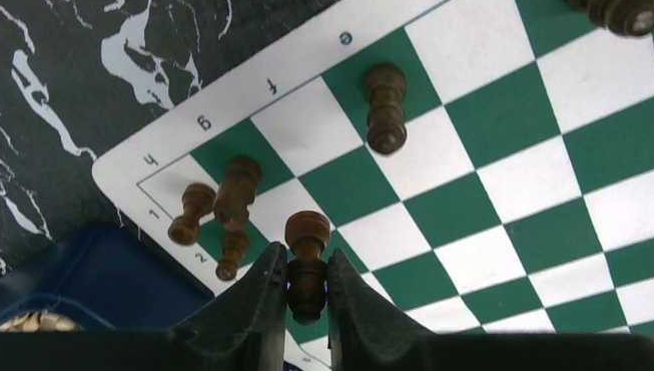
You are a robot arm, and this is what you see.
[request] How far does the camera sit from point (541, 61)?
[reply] 7 inches
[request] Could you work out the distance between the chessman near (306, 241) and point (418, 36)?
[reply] 3 inches
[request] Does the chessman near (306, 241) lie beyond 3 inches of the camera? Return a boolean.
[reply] true
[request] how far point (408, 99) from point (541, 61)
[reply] 2 inches
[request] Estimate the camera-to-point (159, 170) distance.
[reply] 8 inches
